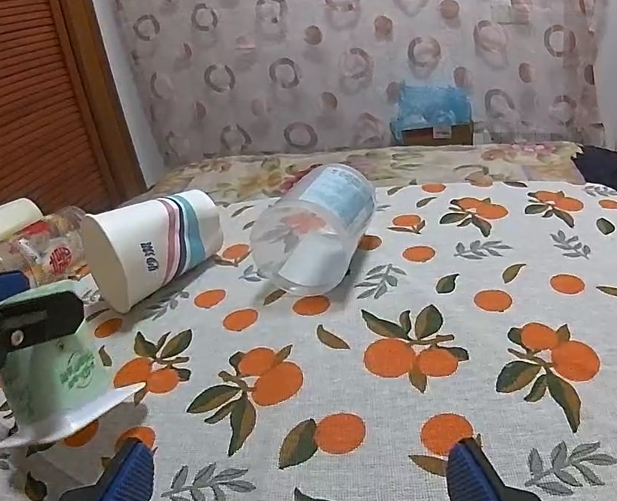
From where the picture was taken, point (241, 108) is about 221.3 cm away.
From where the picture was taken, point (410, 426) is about 17.0 cm away.
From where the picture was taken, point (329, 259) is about 26.6 cm away.
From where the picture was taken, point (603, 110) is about 178.7 cm away.
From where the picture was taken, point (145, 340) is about 26.0 cm away.
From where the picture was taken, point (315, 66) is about 205.3 cm away.
